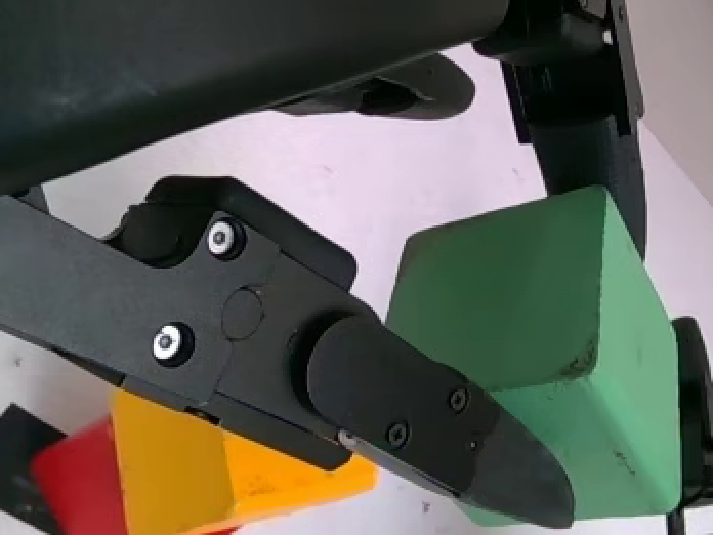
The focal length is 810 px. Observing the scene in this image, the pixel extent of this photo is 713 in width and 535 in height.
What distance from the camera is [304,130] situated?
36.9cm

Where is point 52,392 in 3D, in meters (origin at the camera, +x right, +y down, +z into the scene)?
(-0.093, 0.038, 0.262)

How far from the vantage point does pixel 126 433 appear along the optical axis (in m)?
0.214

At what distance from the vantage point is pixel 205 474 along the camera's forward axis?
0.627 feet

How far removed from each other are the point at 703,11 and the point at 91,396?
543mm

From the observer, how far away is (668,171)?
0.688m

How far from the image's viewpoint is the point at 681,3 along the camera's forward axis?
59.7cm

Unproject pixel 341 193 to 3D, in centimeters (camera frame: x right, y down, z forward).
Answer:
(-0.7, -3.5, 37.6)

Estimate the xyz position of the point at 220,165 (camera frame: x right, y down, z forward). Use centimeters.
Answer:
(-5.4, -4.2, 33.0)

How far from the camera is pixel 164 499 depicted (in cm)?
20.0

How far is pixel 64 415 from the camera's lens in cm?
26.2

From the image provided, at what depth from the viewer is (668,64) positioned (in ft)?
2.102

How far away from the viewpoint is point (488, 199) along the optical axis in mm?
462
